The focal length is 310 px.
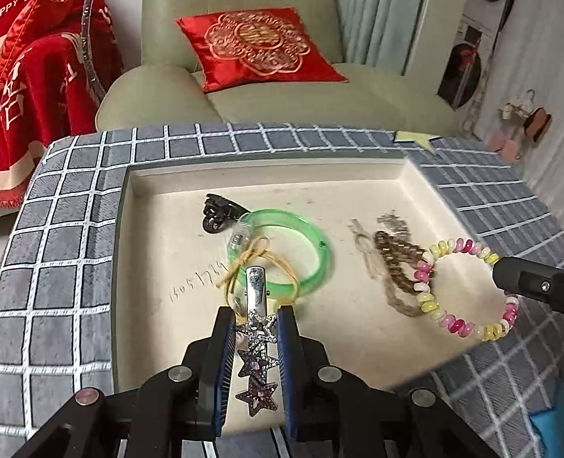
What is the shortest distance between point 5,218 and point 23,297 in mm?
1047

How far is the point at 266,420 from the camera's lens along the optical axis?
0.484 feet

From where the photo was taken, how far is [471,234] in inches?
9.83

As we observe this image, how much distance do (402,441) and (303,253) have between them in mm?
178

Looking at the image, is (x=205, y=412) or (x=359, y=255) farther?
(x=359, y=255)

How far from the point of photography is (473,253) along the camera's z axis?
0.537 ft

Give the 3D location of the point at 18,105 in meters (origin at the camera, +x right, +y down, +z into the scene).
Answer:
(-0.603, -0.299, 0.465)

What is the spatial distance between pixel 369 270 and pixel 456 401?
12.6 cm

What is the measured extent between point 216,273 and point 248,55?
717 mm

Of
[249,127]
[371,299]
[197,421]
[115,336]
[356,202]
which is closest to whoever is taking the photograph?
[197,421]

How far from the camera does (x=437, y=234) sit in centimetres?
28.2

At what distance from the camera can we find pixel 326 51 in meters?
1.069

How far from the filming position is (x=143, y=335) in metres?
0.168

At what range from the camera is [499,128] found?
1800mm

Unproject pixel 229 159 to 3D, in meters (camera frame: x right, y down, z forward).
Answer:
(-0.045, -0.061, 0.260)

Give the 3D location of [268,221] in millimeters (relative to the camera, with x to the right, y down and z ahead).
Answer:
(-11, -6, 245)

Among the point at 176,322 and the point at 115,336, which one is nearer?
the point at 115,336

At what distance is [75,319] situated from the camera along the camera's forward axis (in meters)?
0.166

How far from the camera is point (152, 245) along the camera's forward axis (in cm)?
21.7

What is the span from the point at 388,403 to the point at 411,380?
134 millimetres

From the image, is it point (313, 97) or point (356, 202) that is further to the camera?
point (313, 97)

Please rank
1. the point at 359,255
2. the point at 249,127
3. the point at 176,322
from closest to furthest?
1. the point at 176,322
2. the point at 359,255
3. the point at 249,127

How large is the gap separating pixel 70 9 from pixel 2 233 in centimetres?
87.1
